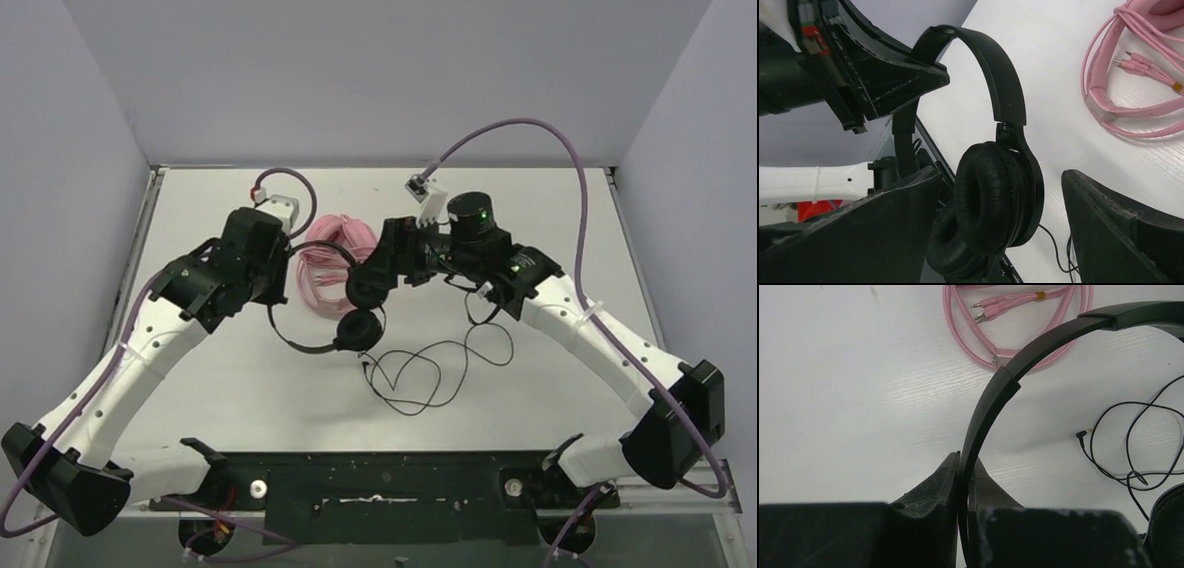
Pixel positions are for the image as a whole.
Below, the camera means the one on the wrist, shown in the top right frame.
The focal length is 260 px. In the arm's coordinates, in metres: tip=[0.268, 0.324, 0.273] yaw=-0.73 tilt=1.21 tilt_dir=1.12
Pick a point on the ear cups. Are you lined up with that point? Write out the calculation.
Ear cups: pixel (989, 203)
Spot straight below the gripper: (1000, 171)
Error right in the image ~ -0.008 m
Error up in the image ~ -0.018 m
Image right, in the arm's axes = (cos(yaw), sin(yaw)) = (cos(-0.73), sin(-0.73)) = (0.745, -0.667)
Image up, in the arm's axes = (-sin(yaw), cos(yaw)) = (0.667, 0.745)
Move = error right * image right + error up * image up = -0.008 * (0.745, -0.667) + (-0.018) * (0.667, 0.745) = (-0.018, -0.008) m
New position = tip + move = (0.268, 0.324) + (-0.018, -0.008) = (0.250, 0.316) m
Distance to move = sqrt((-0.018)**2 + (-0.008)**2) = 0.01970 m
Lined up (within 0.02 m)? 0.01970 < 0.02, so yes
